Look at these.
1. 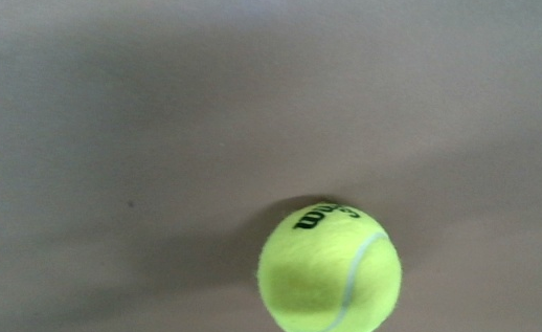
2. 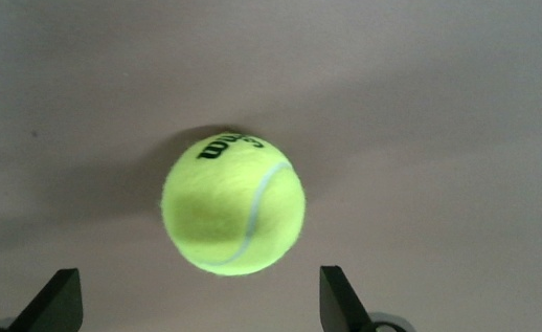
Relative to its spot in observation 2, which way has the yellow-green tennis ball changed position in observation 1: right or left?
Right
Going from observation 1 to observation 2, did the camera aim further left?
No
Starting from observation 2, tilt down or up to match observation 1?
Up
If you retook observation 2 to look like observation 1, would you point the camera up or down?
Up
